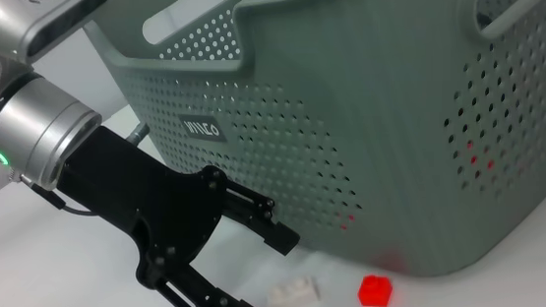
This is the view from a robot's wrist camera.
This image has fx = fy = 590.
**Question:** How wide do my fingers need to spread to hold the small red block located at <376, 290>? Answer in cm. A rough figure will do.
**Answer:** 2 cm.

